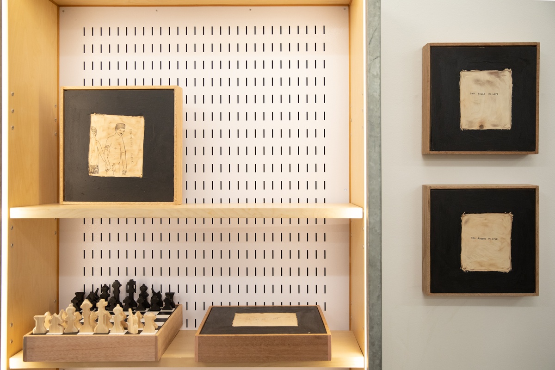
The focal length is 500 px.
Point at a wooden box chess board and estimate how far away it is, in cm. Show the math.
Pixel: (105, 343)
Edges: (23, 353), (176, 333)
Span in pixels = √((176 - 23)² + (353 - 333)²) = 154 px
Actual span ≈ 40.4 cm
Distance from the camera = focal length · actual span / span in pixels = 500 · 40.4 / 154 = 131.2 cm
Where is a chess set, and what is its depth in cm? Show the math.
Pixel: (106, 328)
Edges: (23, 341), (182, 314)
Span in pixels = √((182 - 23)² + (341 - 314)²) = 161 px
Actual span ≈ 43.1 cm
Distance from the camera = focal length · actual span / span in pixels = 500 · 43.1 / 161 = 133.9 cm
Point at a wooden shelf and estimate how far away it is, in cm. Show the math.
Pixel: (189, 211)
Edges: (12, 211), (361, 211)
Span in pixels = 361 - 12 = 349 px
Actual span ≈ 92.5 cm
Distance from the camera = focal length · actual span / span in pixels = 500 · 92.5 / 349 = 132.5 cm
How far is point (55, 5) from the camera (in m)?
1.541
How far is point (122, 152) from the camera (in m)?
1.418
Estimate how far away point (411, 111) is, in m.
1.268
